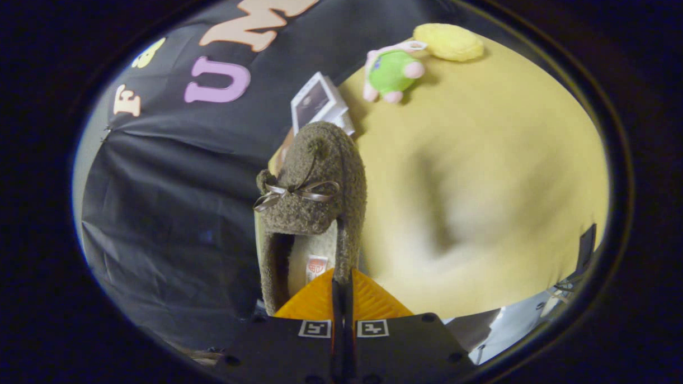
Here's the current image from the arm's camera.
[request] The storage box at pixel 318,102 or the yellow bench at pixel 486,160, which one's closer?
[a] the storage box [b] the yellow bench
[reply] [b] the yellow bench
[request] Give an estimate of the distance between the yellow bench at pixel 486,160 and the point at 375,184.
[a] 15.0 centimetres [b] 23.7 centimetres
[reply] [b] 23.7 centimetres
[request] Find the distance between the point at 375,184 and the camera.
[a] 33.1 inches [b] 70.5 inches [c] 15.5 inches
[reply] [c] 15.5 inches
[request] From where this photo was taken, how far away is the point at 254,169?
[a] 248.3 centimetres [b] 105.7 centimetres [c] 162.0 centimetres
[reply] [b] 105.7 centimetres
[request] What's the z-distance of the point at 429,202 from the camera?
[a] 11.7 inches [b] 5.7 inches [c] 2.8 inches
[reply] [a] 11.7 inches
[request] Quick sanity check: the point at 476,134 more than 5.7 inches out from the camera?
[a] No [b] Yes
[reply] [b] Yes
